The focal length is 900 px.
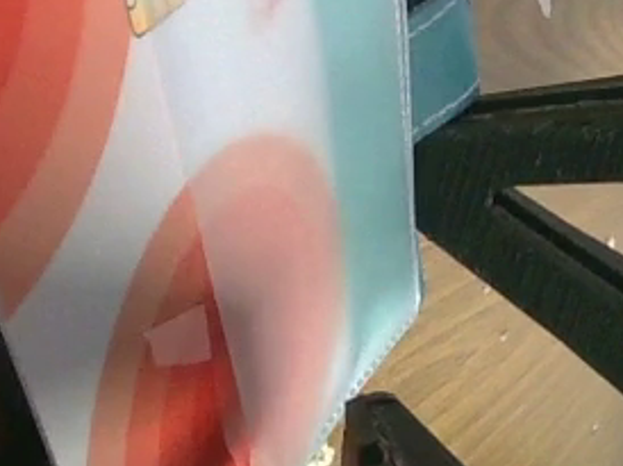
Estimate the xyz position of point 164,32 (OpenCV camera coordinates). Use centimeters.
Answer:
(-1.2, -1.7, 7.4)

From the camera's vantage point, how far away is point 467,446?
0.702 ft

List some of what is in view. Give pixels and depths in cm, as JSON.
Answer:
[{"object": "credit card", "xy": [151, 146], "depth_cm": 7.5}]

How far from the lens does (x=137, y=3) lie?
0.070m

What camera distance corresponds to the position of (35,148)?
6.4 centimetres

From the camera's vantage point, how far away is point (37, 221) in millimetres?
66

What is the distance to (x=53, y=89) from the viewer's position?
6.4 centimetres

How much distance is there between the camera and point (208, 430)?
0.093 meters

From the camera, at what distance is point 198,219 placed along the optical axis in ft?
0.271

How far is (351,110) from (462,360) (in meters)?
0.110

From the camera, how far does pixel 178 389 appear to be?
0.087 metres

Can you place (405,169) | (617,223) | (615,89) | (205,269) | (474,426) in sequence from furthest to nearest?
(617,223)
(474,426)
(615,89)
(405,169)
(205,269)

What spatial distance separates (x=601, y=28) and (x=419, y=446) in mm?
187

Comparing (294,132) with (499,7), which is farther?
(499,7)

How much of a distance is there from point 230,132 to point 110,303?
0.020 metres

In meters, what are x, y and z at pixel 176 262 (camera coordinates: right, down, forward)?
(-0.012, 0.003, 0.082)

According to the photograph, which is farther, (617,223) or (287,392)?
(617,223)

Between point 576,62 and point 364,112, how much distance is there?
5.47 inches
